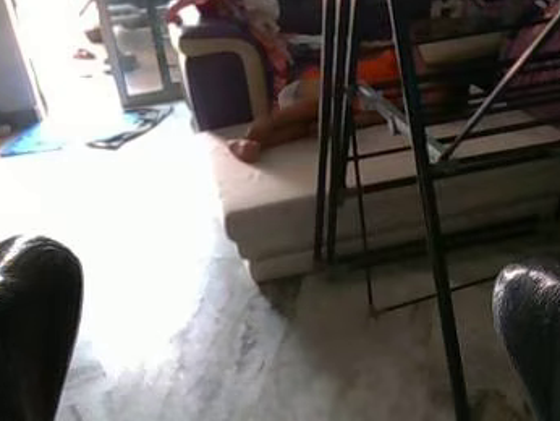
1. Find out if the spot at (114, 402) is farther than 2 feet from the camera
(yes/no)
Yes.
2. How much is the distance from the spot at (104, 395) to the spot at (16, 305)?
4.1 feet.
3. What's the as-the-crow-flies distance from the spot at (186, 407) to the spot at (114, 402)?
0.5 feet.
